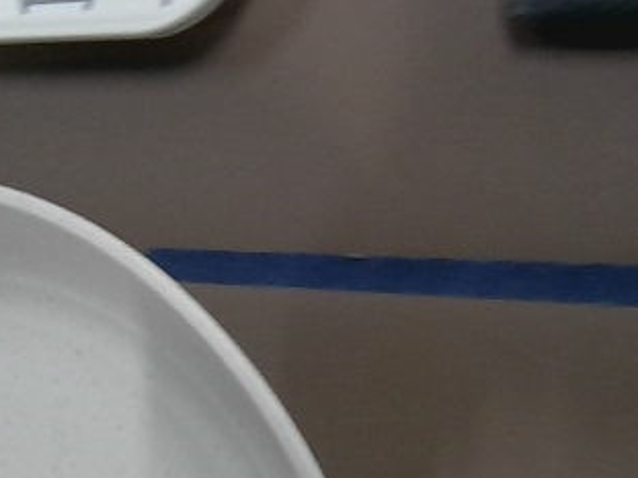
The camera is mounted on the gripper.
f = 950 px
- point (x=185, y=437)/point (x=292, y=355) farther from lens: point (x=292, y=355)
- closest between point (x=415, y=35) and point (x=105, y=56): point (x=415, y=35)
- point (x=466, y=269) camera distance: 240 millimeters
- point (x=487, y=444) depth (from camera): 236 millimeters
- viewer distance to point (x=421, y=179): 247 millimeters
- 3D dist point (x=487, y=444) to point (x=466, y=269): 44 millimeters
